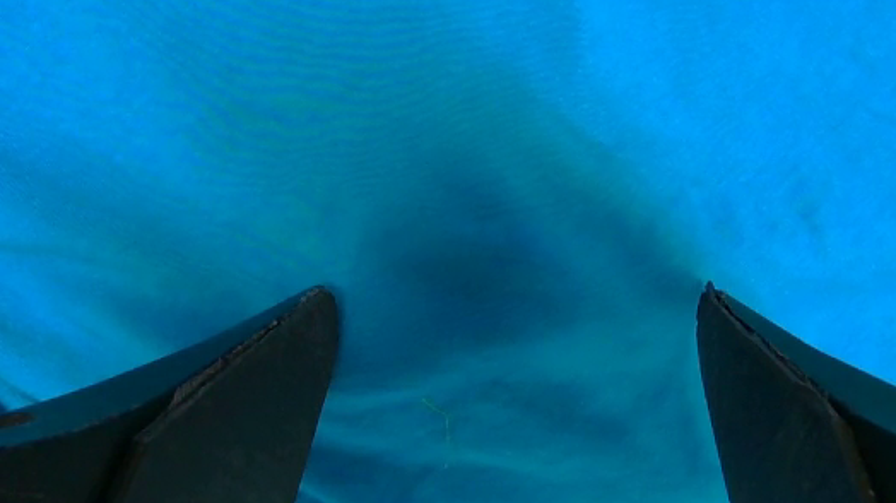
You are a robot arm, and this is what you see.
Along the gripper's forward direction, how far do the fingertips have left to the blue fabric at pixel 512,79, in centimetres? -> Still 3.8 cm.
